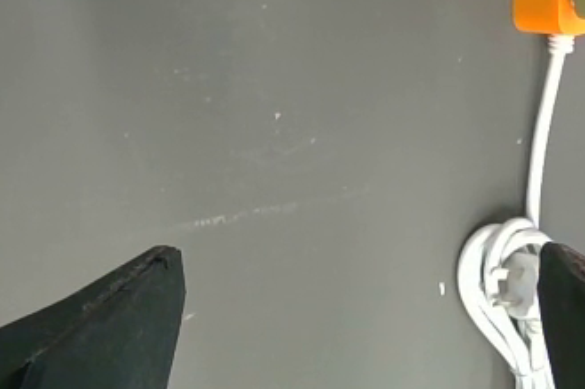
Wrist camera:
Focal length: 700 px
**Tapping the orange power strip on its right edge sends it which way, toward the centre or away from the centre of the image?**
toward the centre

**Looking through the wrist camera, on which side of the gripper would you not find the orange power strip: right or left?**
left

